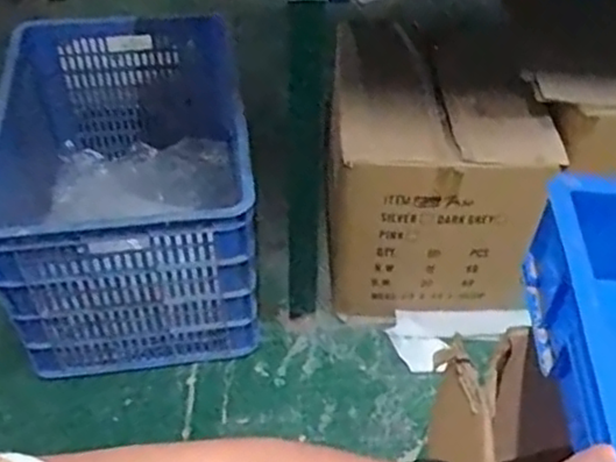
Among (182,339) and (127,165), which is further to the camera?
(127,165)

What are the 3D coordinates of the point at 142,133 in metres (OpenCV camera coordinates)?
(-0.377, -0.223, 1.706)

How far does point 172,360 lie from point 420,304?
486mm

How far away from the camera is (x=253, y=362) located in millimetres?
1375

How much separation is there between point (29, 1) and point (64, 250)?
1609mm

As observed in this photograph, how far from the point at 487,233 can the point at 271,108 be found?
44.1 cm

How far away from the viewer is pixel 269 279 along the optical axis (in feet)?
4.994

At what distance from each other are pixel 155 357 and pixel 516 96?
798 mm

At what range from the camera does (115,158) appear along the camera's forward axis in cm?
175.0

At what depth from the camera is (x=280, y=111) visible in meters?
1.319

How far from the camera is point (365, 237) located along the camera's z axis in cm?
132.6

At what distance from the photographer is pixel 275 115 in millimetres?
1312

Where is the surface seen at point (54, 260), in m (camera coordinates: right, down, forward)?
(-0.382, 0.044, 1.130)

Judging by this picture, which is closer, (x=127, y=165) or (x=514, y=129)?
(x=514, y=129)

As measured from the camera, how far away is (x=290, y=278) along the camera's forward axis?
1519 mm

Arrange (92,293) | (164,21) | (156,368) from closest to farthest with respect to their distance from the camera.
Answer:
(92,293) < (156,368) < (164,21)

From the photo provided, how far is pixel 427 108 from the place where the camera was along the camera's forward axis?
129.2cm

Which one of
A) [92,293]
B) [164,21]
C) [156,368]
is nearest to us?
[92,293]

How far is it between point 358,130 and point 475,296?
1.323ft

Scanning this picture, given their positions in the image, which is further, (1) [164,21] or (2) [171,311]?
(1) [164,21]

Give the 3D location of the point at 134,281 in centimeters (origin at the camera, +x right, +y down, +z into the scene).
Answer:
(-27.9, 8.1, 120.1)

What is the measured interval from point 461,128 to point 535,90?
13.6cm

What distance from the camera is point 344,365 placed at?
1375mm
